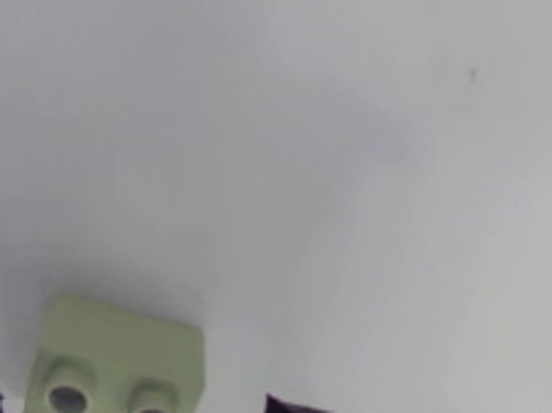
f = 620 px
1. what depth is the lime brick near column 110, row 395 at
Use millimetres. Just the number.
105
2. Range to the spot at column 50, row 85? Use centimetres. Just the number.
10
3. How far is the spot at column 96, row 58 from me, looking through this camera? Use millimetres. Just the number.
102
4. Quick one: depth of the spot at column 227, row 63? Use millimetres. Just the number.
105
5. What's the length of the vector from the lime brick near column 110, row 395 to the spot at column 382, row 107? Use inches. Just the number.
3
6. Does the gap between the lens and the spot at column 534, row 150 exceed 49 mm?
yes
